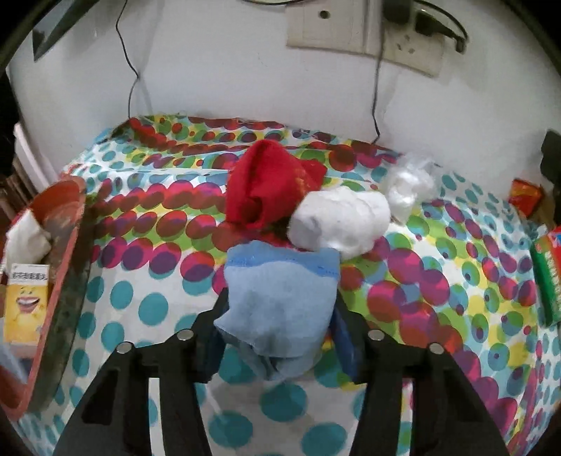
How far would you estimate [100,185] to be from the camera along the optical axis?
8.11 inches

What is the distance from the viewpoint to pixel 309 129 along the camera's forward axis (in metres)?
0.252

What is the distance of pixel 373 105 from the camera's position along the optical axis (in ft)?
0.652

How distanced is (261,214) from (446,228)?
0.169 metres

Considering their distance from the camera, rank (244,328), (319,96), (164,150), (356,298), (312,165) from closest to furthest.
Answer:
(244,328), (356,298), (312,165), (319,96), (164,150)

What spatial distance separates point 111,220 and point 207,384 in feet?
0.609

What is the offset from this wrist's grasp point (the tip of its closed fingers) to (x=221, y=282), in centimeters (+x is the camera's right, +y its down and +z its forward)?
(-3.9, -0.7, 0.6)

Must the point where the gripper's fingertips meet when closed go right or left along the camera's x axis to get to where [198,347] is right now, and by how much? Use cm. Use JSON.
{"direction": "left", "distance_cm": 3.2}

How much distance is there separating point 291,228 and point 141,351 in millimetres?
108

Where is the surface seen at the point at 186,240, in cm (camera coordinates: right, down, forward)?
(-7.3, 0.2, 15.7)

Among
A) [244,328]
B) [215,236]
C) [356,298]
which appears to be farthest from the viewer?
[215,236]

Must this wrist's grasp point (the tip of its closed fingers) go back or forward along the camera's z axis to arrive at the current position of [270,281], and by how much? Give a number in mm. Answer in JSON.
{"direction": "back", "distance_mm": 35}

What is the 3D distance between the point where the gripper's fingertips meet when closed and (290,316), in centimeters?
4.3

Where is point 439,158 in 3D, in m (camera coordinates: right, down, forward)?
(0.207, -0.103, 0.210)

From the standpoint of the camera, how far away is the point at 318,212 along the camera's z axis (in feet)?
0.403

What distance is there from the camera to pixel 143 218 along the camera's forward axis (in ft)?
0.570

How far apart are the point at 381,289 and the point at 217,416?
0.127m

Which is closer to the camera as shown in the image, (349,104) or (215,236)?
(215,236)

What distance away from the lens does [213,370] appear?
0.072 metres

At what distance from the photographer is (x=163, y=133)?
0.867ft

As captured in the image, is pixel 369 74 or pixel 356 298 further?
pixel 369 74

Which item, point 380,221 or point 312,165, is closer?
point 380,221

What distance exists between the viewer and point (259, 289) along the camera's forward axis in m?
0.092

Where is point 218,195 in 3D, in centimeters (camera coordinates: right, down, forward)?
(-5.5, -3.7, 18.6)

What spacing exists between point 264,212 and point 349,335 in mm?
79

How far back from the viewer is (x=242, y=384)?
97 millimetres

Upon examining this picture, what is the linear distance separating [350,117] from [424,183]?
127 mm
